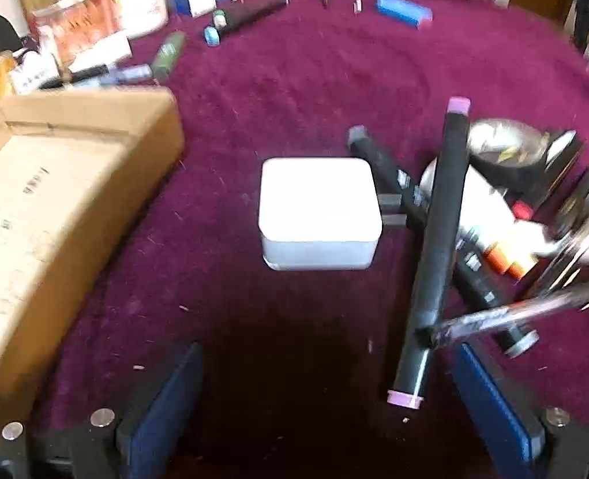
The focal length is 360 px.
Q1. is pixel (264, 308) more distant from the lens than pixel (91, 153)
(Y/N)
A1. N

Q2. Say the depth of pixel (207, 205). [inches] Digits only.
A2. 7.0

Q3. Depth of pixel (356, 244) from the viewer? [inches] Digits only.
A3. 5.6

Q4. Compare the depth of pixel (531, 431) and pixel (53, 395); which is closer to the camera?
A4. pixel (531, 431)

